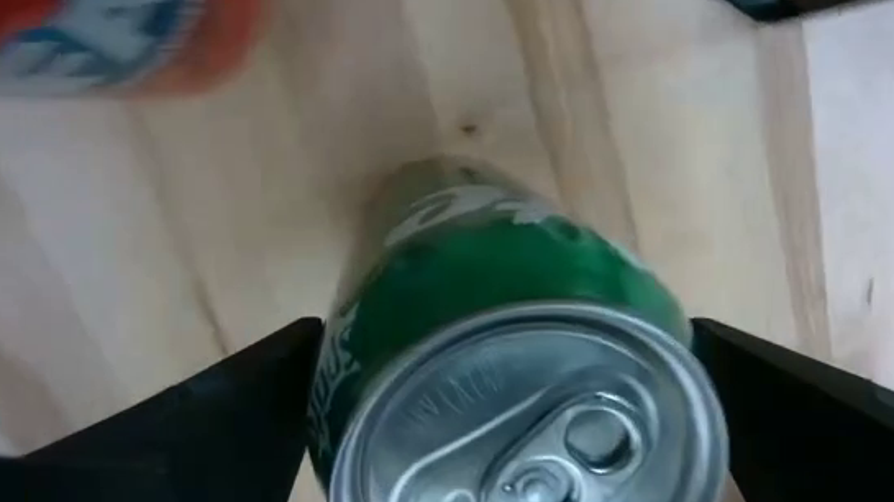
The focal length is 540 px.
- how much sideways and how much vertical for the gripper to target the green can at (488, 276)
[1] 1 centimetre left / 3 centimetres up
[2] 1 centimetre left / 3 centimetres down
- 1
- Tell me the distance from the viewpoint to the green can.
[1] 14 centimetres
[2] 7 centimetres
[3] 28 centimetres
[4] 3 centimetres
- 2
